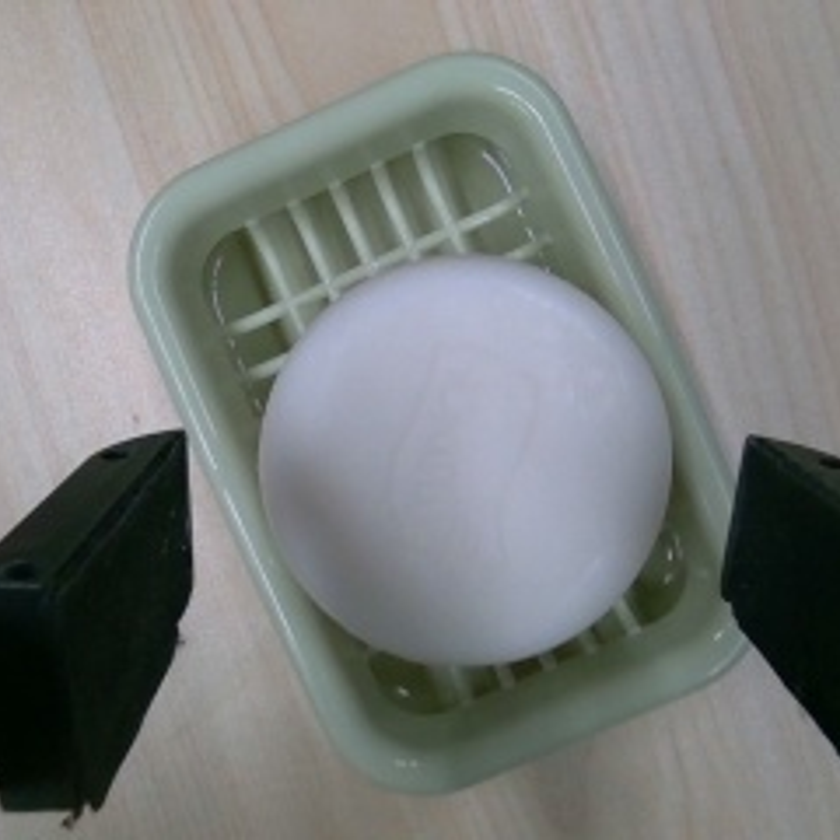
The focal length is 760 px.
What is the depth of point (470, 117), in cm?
13.9
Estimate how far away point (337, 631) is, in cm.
14.2
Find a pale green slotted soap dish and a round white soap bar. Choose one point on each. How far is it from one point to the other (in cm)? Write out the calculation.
Pale green slotted soap dish: pixel (432, 166), depth: about 15.3 cm
Round white soap bar: pixel (470, 453), depth: about 11.4 cm
Difference in the image plane: about 5.6 cm
Depth difference = 15.3 - 11.4 = 3.9 cm
Total distance = sqrt(difference in the image plane^2 + depth difference^2) = sqrt(5.6^2 + 3.9^2) = 6.8 cm
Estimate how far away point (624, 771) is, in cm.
16.9
